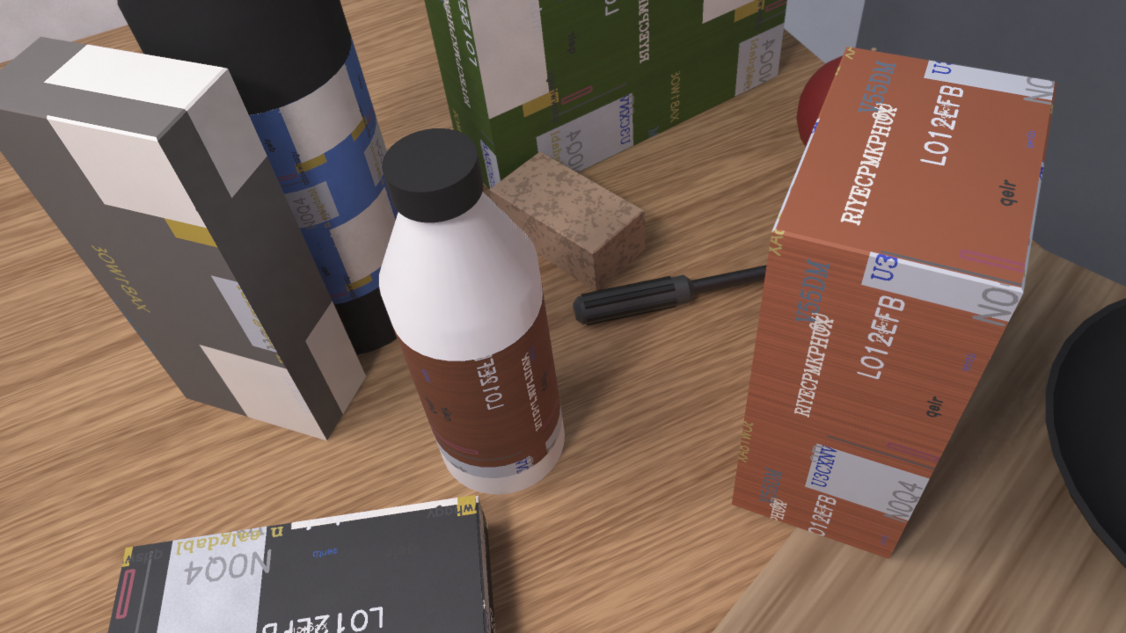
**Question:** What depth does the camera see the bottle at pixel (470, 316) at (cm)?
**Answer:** Roughly 29.1 cm from the viewpoint.

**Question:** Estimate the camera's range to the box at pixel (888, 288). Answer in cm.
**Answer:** I'd estimate 23.9 cm.

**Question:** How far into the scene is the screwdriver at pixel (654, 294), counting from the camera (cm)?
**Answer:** Approximately 43.0 cm.

